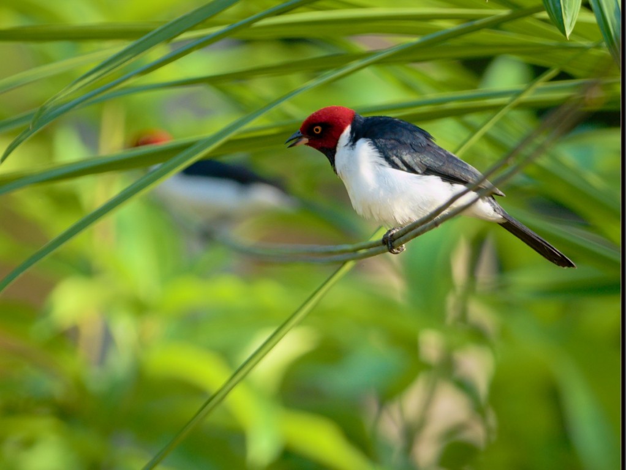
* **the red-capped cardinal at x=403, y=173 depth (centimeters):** 61.7
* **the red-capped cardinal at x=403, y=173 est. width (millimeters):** 60
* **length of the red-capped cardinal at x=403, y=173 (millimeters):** 155
